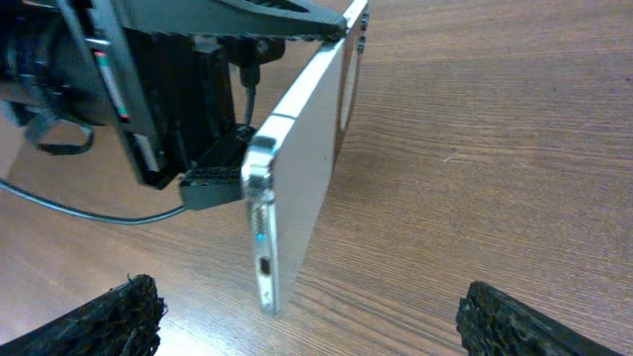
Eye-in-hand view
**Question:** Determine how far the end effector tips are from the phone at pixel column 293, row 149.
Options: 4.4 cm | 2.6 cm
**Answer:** 4.4 cm

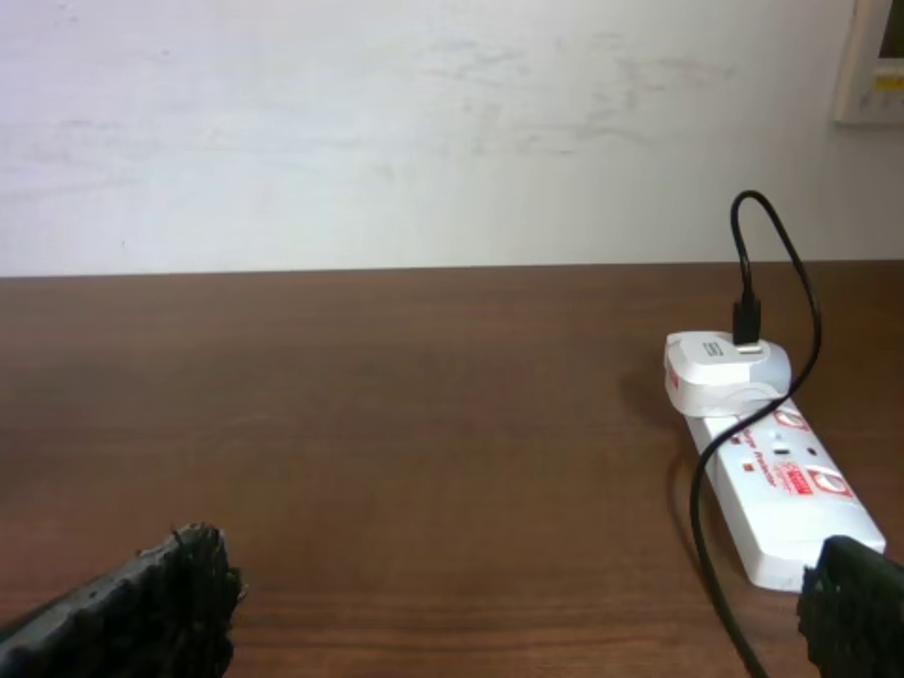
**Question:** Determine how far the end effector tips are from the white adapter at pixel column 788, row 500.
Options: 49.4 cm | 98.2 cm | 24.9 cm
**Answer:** 24.9 cm

